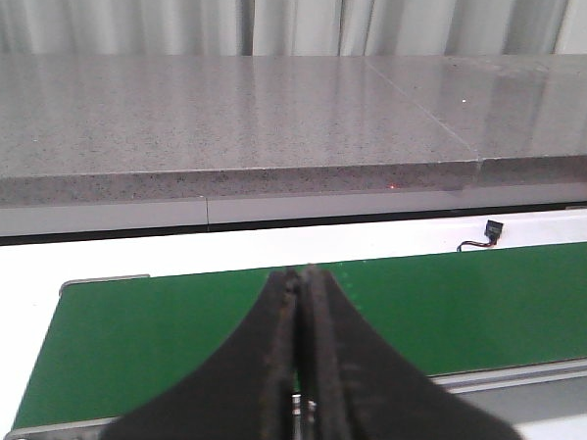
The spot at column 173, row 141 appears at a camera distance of 674 millimeters.
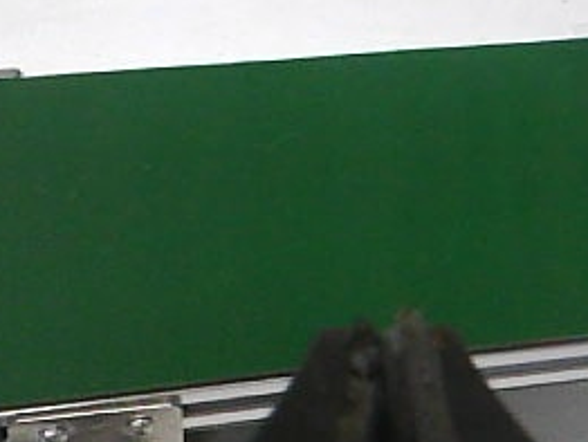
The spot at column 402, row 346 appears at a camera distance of 107 millimeters.
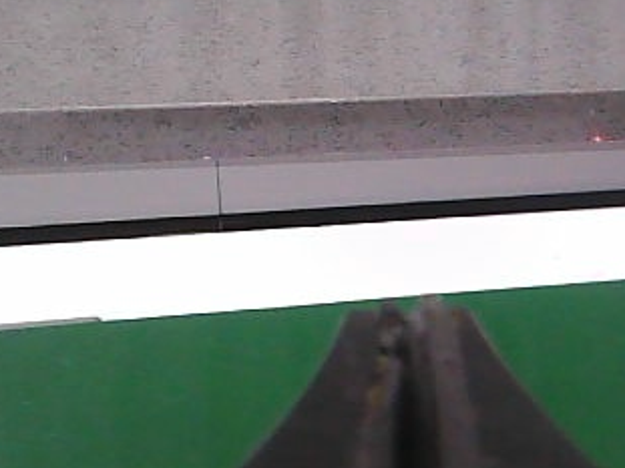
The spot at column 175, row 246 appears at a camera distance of 649 millimeters.
